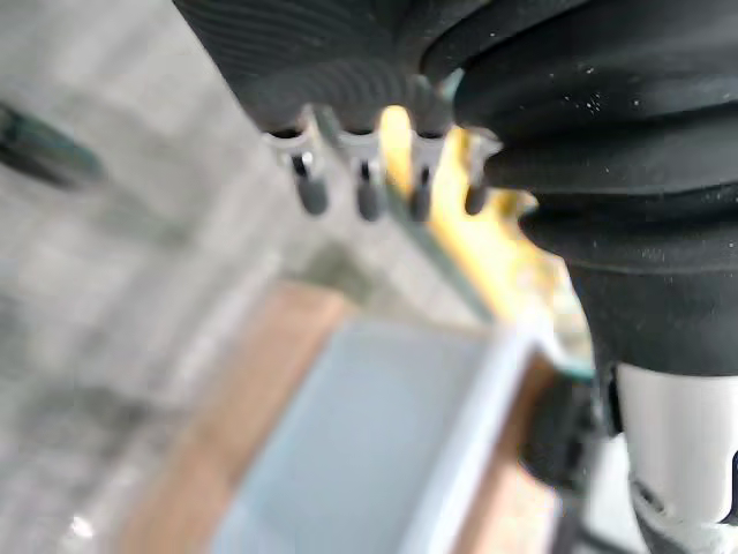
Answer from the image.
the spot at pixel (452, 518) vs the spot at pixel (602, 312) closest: spot at pixel (602, 312)
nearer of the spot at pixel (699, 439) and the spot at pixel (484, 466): spot at pixel (699, 439)
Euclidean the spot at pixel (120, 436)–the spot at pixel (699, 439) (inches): 26.1
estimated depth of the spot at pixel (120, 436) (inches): 20.4
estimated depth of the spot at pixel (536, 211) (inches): 2.7
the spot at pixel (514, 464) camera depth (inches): 13.8
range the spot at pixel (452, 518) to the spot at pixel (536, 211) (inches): 13.8
